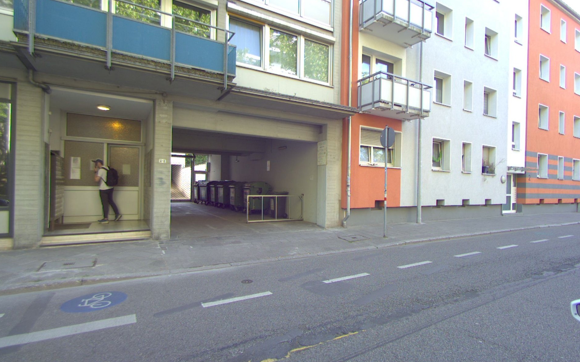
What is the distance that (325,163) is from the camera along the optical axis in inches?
395

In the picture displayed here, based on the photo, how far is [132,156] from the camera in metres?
9.48

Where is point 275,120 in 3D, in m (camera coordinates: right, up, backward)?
(-0.47, 1.88, -9.72)

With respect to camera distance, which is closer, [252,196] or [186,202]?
[252,196]

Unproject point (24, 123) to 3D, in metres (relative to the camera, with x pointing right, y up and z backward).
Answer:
(-5.42, 1.13, -6.21)

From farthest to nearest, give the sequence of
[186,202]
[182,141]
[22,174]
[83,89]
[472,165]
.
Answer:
[186,202]
[472,165]
[182,141]
[83,89]
[22,174]

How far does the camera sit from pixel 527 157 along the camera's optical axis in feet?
55.4

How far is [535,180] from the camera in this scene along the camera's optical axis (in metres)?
17.4

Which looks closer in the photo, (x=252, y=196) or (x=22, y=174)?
(x=22, y=174)

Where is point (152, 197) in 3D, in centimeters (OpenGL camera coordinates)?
(-335, -39, -736)

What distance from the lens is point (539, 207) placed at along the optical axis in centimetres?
1802

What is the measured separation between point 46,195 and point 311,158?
25.1 feet

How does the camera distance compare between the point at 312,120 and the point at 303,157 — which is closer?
the point at 312,120

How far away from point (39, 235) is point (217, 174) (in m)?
12.9

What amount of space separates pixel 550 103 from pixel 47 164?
969 inches

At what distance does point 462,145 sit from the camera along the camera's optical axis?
14.2m

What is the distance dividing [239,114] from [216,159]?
1106 centimetres

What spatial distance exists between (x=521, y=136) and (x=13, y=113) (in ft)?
69.9

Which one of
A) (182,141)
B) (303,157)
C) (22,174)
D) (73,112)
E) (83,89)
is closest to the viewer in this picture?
(22,174)

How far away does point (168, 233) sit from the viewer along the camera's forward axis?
25.7 ft

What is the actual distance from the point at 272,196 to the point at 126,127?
5652 millimetres

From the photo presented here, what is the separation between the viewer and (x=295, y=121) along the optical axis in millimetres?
10118

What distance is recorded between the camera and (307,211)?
11201 mm
